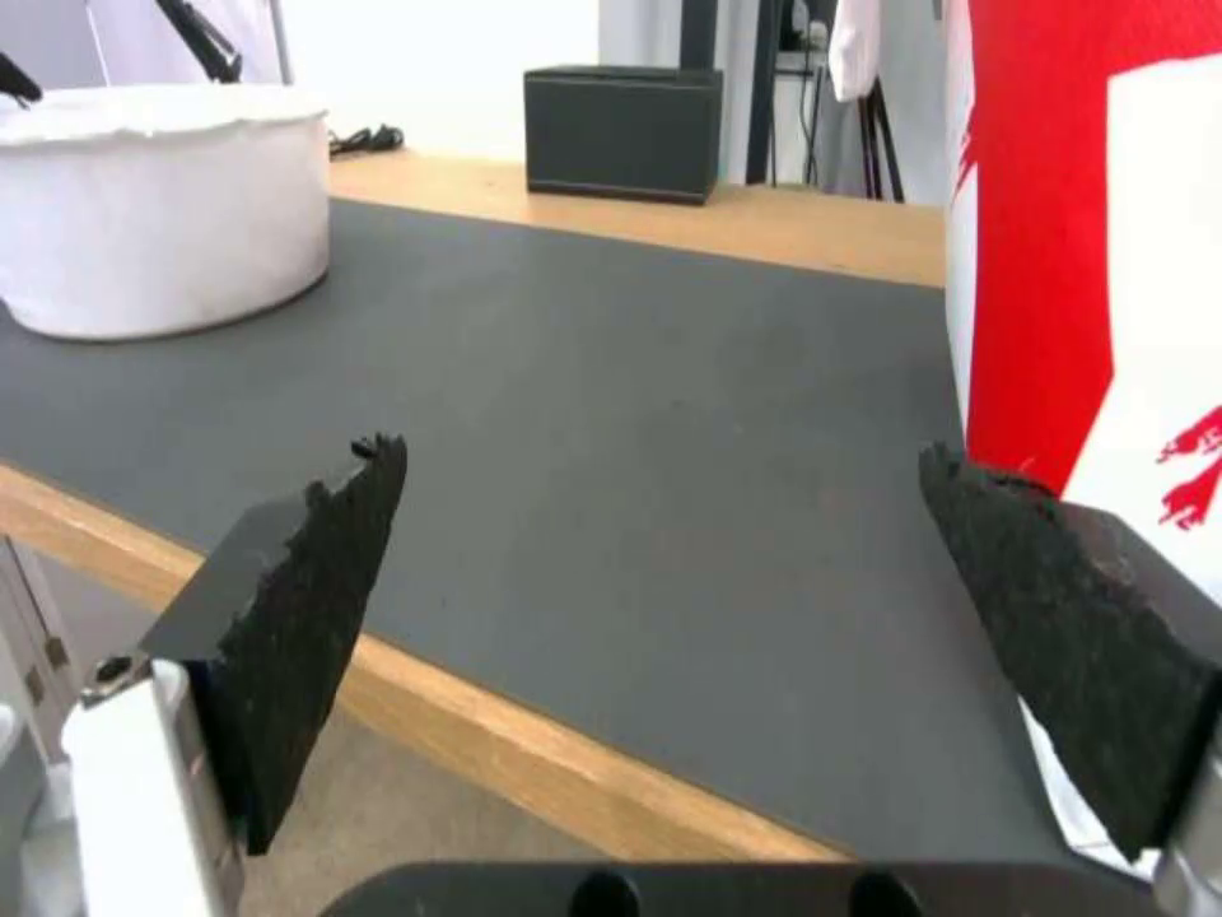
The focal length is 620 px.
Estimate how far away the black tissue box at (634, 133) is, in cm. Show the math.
Physical span ≈ 20.8 cm
Endpoints: (526, 128), (718, 137)
Span in the image = √((718 - 526)² + (137 - 128)²) = 192 px
Depth = focal length · physical span / span in the image = 620 · 20.8 / 192 = 67.2 cm
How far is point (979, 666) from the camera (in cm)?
20.6
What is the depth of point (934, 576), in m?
0.238
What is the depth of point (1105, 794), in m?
0.084
